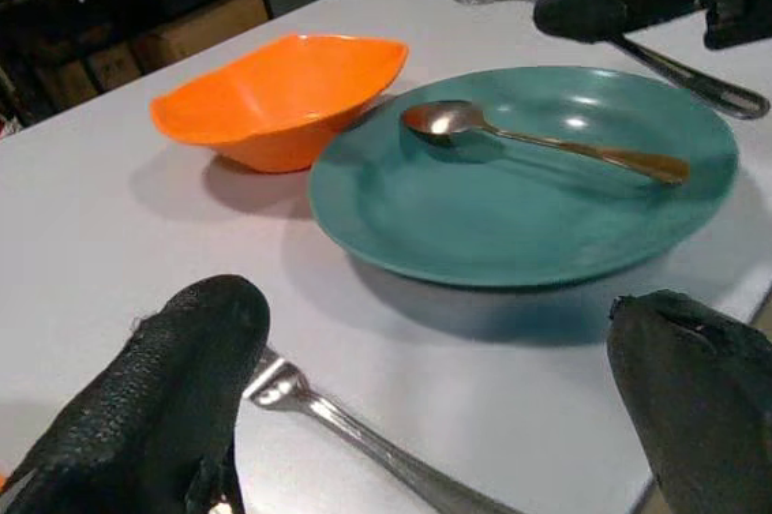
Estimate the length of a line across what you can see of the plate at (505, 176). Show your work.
True span ≈ 21.6 cm
Endpoints: (311, 176), (734, 176)
Span in the image = 734 - 311 = 423 px
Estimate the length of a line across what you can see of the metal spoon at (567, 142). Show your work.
True span ≈ 17.6 cm
Endpoints: (403, 113), (687, 164)
Span in the image = √((687 - 403)² + (164 - 113)²) = 289 px
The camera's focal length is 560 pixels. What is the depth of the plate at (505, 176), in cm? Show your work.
Depth = focal length · true span / span in the image = 560 · 21.6 / 423 = 28.6 cm
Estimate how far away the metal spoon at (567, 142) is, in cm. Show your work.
Depth = focal length · true span / span in the image = 560 · 17.6 / 289 = 34.1 cm
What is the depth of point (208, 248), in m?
0.348
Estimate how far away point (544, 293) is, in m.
0.261
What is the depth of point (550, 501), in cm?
19.0
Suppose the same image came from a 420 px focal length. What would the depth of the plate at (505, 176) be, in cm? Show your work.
Depth = focal length · true span / span in the image = 420 · 21.6 / 423 = 21.4 cm
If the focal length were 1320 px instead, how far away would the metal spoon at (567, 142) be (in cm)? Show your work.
Depth = focal length · true span / span in the image = 1320 · 17.6 / 289 = 80.4 cm
